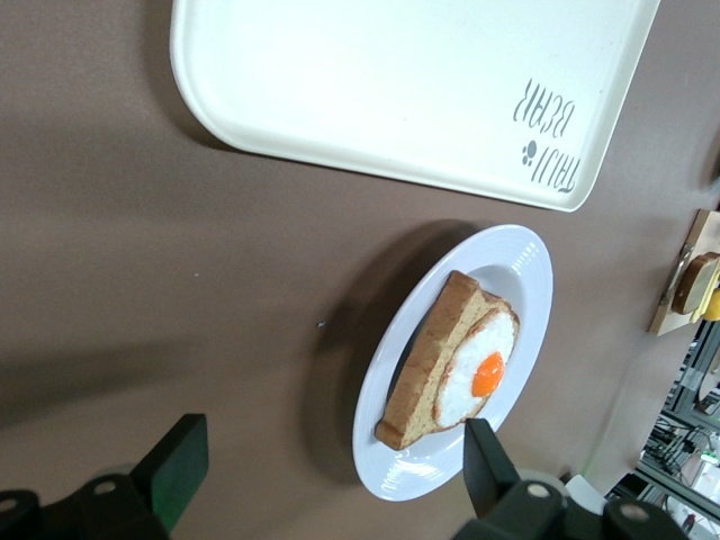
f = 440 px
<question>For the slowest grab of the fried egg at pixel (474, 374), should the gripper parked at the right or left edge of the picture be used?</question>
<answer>Left</answer>
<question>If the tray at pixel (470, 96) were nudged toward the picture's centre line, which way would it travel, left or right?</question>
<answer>Left</answer>
